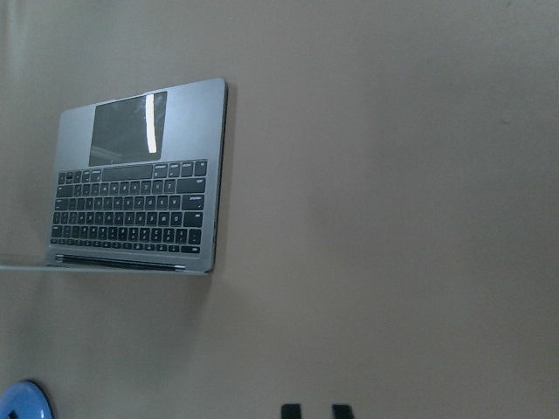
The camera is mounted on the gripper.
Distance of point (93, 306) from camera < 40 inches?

yes

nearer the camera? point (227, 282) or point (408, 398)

Point (408, 398) is nearer.

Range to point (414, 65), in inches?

It's roughly 12.5 inches from the lens.

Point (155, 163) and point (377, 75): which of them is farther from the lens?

The more distant is point (155, 163).

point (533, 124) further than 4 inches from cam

yes

